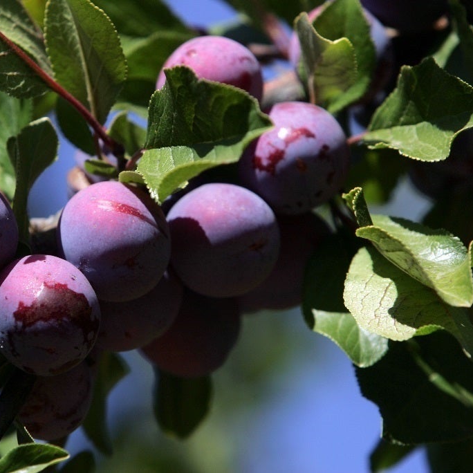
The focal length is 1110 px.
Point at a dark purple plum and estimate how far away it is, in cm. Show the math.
Pixel: (43, 314)
Opposite edges: (25, 256), (61, 373)
Size in pixels = √((61 - 25)² + (373 - 256)²) = 122 px
Real size ≈ 3.8 cm
Depth = focal length · real size / size in pixels = 1110 · 3.8 / 122 = 34.6 cm
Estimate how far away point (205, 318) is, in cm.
43.6
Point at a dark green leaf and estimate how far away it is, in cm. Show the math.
Pixel: (99, 400)
Opposite edges: (95, 447), (112, 353)
Size in pixels = √((112 - 95)² + (447 - 353)²) = 96 px
Real size ≈ 4.3 cm
Depth = focal length · real size / size in pixels = 1110 · 4.3 / 96 = 49.7 cm
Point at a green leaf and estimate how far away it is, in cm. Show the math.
Pixel: (332, 301)
Opposite edges: (320, 245), (358, 365)
Size in pixels = √((358 - 320)² + (365 - 245)²) = 126 px
Real size ≈ 4.6 cm
Depth = focal length · real size / size in pixels = 1110 · 4.6 / 126 = 40.5 cm
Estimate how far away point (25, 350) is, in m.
0.343
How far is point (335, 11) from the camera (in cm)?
42.4
